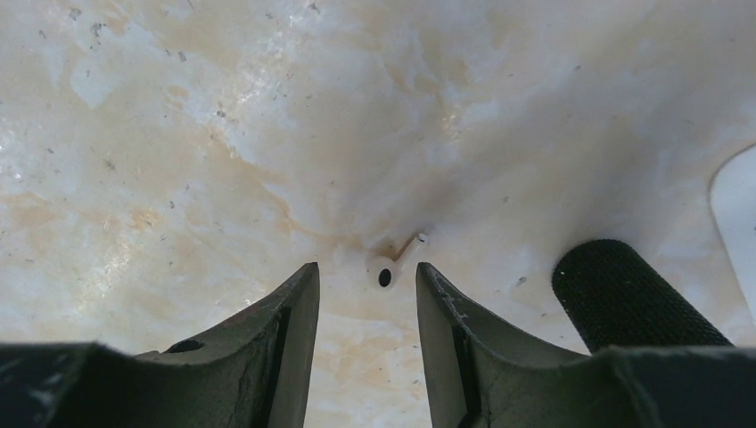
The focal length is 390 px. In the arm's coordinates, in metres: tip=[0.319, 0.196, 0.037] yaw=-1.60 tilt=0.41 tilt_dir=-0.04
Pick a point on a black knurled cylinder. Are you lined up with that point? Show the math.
Black knurled cylinder: at (624, 299)
Going straight down, the gripper lands at: (368, 241)
Offset right in the image ≈ 0.094 m
Offset up in the image ≈ -0.003 m
Image right, in the arm's axes = (cos(yaw), sin(yaw)) = (cos(-1.60), sin(-1.60)) = (-0.029, -1.000)
Image up, in the arm's axes = (-sin(yaw), cos(yaw)) = (1.000, -0.029)
Move = offset right × image right + offset up × image up = 0.094 × (-0.029, -1.000) + (-0.003) × (1.000, -0.029) = (-0.006, -0.094) m
Target = tip + move = (0.319, 0.196) + (-0.006, -0.094) = (0.313, 0.102) m
Distance to move = √((-0.006)² + (-0.094)²) = 0.094 m
Lined up (within 0.02 m)? 0.094 ≥ 0.02, so no
